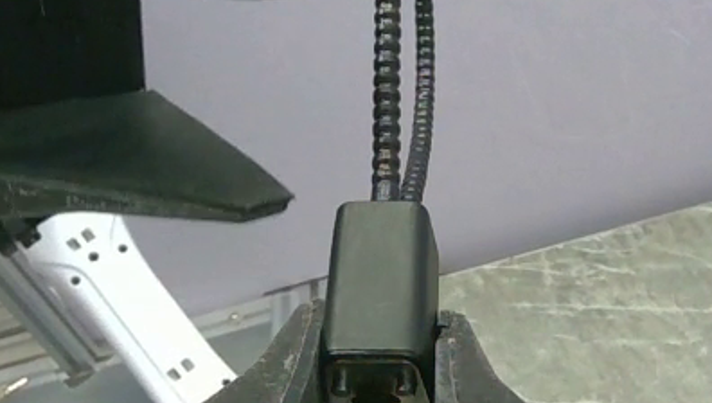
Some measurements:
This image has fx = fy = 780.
Input: How far does the point at (376, 241) lie from the point of view of this shot?
A: 0.131m
B: 0.199m
C: 0.086m
Output: A
Input: How far back from the lens is the point at (592, 162)?
A: 0.735m
B: 2.327m
C: 0.413m
D: 1.308m
Output: A
Input: Looking at this photo, what's the depth of the point at (506, 123)?
A: 0.704m
B: 1.379m
Output: A
Input: Please compute the straight-line distance between the point at (214, 290) and the point at (506, 123).
A: 0.104m
B: 0.344m
C: 0.190m
Output: B
